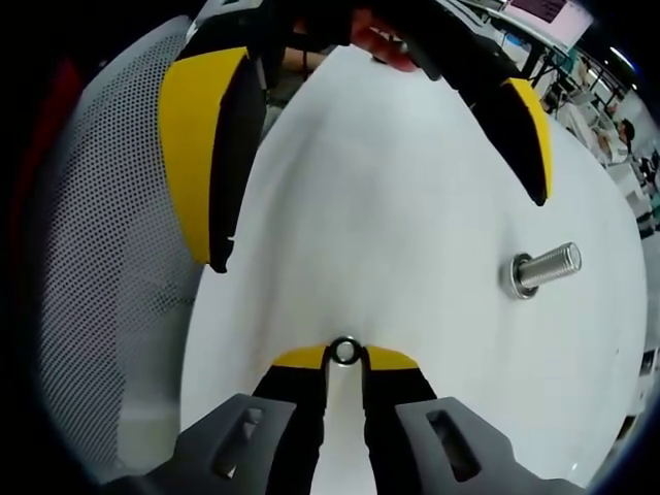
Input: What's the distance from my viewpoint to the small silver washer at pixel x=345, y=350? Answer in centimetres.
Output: roughly 12.2cm
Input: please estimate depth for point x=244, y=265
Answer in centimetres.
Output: roughly 14.1cm
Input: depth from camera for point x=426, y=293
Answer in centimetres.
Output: roughly 13.3cm
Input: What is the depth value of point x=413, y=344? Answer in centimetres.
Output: roughly 12.3cm
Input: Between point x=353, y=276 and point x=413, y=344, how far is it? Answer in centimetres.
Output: roughly 5.9cm
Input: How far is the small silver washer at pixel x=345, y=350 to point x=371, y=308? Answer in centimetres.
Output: roughly 3.0cm
